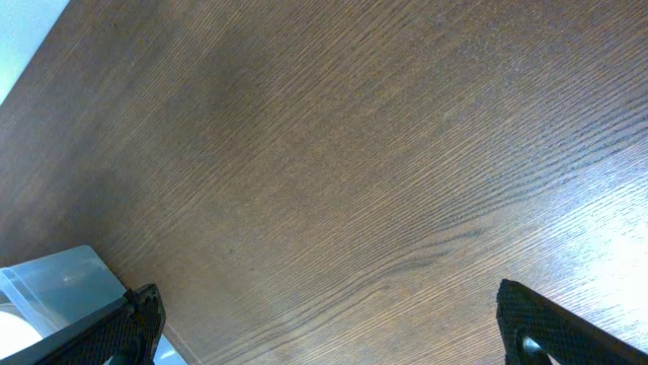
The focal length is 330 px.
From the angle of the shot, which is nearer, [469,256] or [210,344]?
[469,256]

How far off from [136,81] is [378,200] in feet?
0.89

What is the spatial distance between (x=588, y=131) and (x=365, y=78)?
0.17 meters

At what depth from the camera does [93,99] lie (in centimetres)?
35.2

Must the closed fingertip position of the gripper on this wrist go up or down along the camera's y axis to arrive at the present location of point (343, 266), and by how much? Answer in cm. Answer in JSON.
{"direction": "down", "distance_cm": 4.5}

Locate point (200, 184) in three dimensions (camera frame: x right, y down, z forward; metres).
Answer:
(-0.122, 0.003, 0.335)

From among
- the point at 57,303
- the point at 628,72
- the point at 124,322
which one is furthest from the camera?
the point at 57,303

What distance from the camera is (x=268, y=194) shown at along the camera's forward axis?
0.32m

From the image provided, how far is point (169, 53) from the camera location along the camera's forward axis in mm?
318

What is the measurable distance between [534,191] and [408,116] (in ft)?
0.37

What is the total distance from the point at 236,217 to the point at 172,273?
110 millimetres

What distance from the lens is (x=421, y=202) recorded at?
0.919 ft

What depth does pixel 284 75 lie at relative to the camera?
0.958ft

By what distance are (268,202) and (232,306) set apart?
12.7cm

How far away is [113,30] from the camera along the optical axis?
13.00 inches

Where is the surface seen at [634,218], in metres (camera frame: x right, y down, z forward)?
(0.232, 0.028, 0.241)

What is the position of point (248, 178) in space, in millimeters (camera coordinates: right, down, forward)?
(-70, -2, 319)

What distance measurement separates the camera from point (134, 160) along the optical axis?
0.35 metres

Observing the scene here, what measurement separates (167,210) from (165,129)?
0.09 metres

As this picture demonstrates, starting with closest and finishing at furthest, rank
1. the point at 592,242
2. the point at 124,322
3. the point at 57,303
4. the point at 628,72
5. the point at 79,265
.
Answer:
the point at 124,322 → the point at 628,72 → the point at 592,242 → the point at 57,303 → the point at 79,265

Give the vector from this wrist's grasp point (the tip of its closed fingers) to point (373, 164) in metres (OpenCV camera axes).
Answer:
(0.045, -0.049, 0.190)

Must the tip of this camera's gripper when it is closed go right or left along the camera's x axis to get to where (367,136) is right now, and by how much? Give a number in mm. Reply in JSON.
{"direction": "right", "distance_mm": 40}

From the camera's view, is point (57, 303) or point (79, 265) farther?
point (79, 265)

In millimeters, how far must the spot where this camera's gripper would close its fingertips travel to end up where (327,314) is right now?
248

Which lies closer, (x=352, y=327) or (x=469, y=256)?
(x=469, y=256)

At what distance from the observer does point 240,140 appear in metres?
0.31

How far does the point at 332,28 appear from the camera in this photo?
0.900 ft
